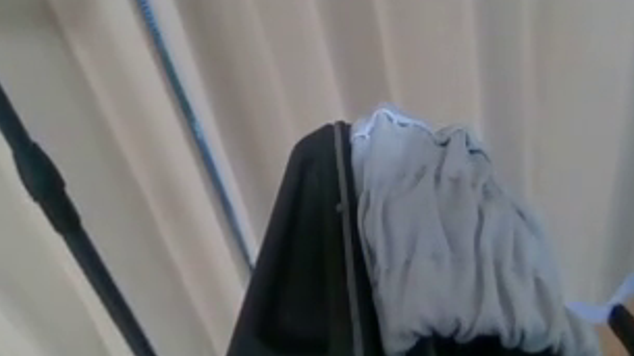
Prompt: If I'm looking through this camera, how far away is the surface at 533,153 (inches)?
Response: The surface at 533,153 sits about 43.6 inches away.

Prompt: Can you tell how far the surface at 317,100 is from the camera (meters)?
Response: Estimated at 0.948 meters.

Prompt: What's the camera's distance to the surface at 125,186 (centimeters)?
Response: The depth is 103.5 centimeters.

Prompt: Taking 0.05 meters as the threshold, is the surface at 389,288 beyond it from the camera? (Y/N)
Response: Y

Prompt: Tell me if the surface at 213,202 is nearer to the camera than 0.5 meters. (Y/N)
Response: N

